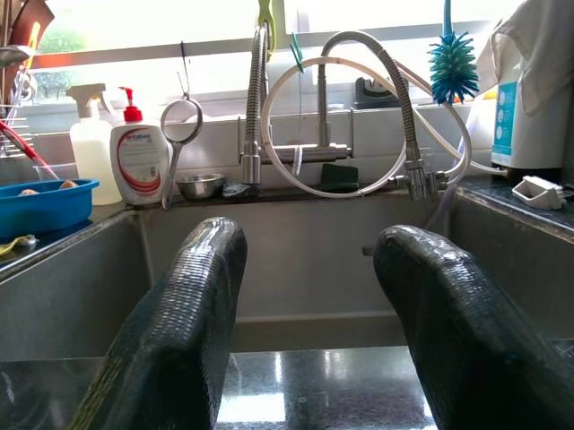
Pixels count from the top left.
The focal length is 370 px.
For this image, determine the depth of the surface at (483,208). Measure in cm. 47.9
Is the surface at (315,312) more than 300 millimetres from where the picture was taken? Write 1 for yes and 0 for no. 1
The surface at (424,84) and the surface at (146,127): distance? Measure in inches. 17.0
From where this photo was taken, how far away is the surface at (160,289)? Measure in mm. 64
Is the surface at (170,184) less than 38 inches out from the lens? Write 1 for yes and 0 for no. 1
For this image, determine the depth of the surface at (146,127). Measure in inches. 23.2
